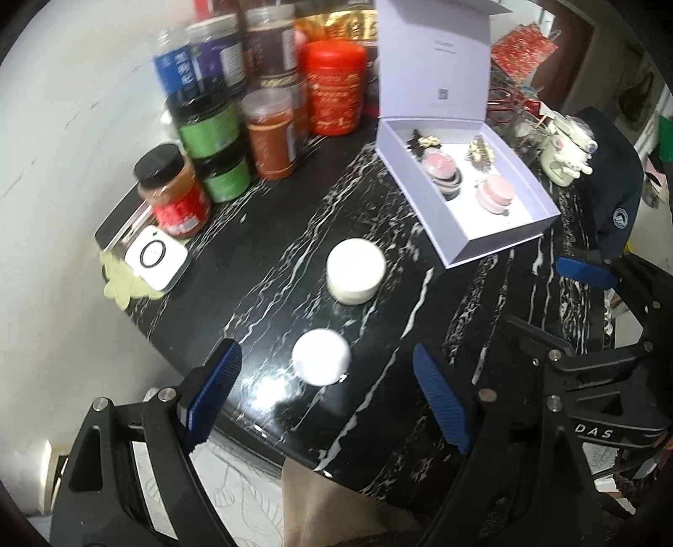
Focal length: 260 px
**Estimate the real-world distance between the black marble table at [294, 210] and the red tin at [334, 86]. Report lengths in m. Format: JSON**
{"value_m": 0.197}

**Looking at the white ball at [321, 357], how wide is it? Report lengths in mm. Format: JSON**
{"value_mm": 49}

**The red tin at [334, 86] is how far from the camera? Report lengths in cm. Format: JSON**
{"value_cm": 30.6}

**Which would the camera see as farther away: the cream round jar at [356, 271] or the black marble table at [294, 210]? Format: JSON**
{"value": "black marble table"}

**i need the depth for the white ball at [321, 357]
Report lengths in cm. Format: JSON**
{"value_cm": 20.6}

